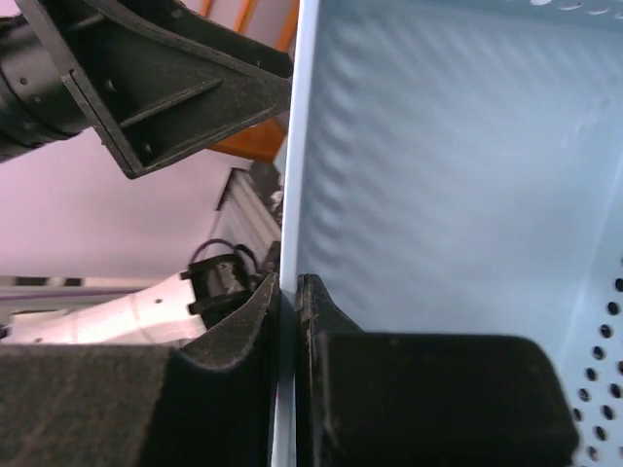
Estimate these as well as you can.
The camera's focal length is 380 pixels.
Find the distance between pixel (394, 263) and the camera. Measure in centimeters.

20.3 centimeters

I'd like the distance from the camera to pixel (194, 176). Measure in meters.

0.683 meters

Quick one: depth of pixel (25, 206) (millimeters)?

581 millimeters

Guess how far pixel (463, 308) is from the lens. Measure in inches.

8.1 inches

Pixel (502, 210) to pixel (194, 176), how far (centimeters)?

58.4 centimeters

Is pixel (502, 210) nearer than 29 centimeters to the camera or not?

yes

